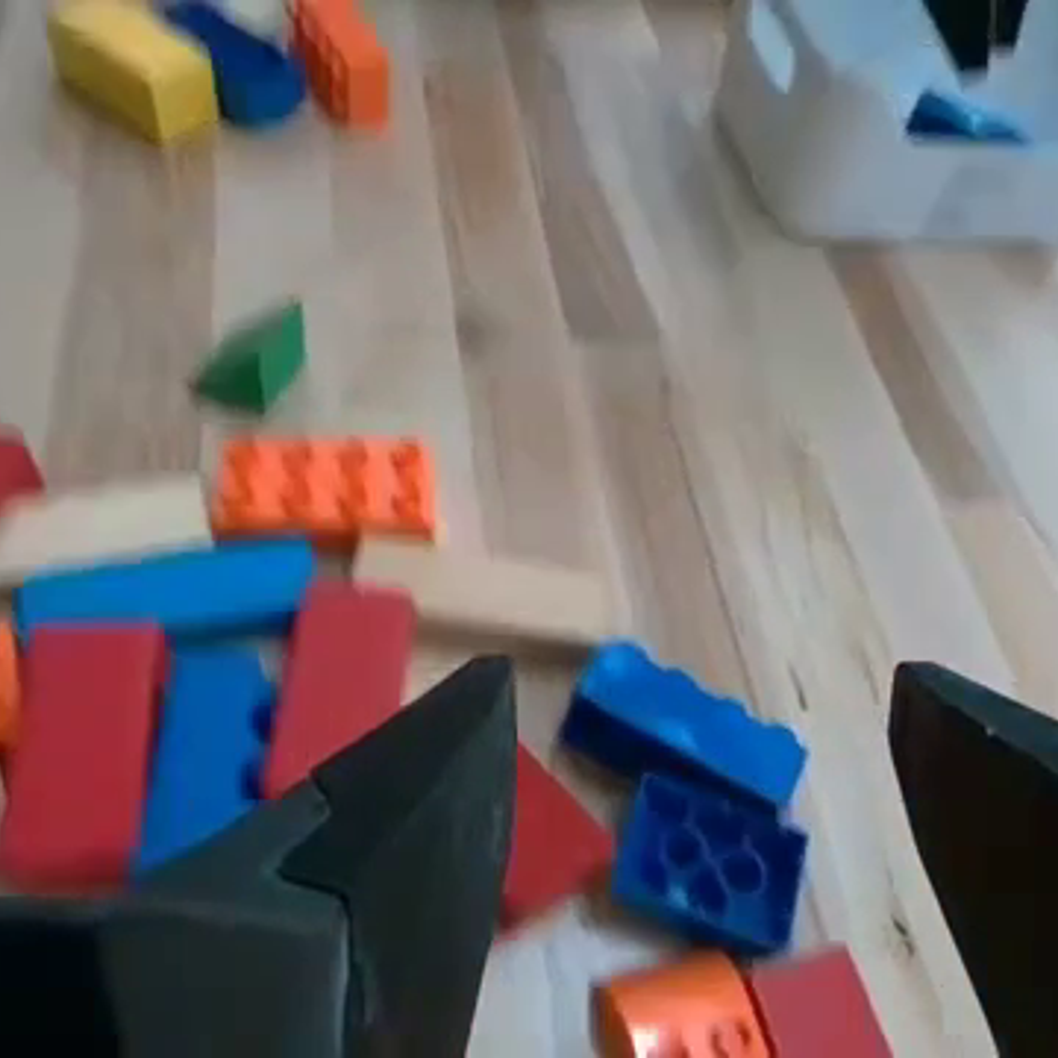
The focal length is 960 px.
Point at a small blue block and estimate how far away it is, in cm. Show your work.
Location: (216, 715)
Edge pixels: (156, 754), (257, 773)
Span in the image = √((257 − 156)² + (773 − 754)²) = 103 px
Physical span ≈ 2.3 cm
Depth = focal length × physical span ÷ span in the image = 960 × 2.3 ÷ 103 = 21.4 cm
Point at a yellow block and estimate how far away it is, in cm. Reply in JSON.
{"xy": [130, 63], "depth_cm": 36.4}
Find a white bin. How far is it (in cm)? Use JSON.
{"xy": [830, 60], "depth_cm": 38.1}
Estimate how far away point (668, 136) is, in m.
0.472
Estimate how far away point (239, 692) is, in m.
0.234
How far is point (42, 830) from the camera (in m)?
0.207
